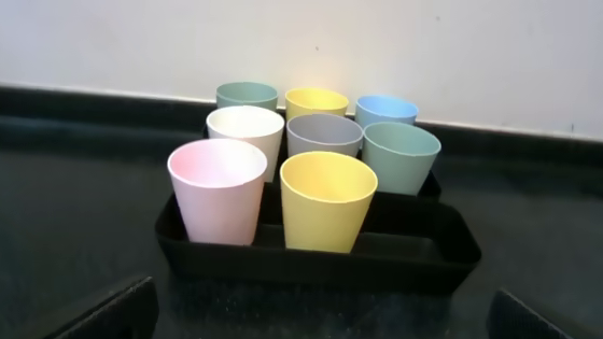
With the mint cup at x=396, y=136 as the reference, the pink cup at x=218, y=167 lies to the left in the picture.
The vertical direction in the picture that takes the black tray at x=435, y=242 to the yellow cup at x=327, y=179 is up.
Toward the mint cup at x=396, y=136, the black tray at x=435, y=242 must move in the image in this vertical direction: up.
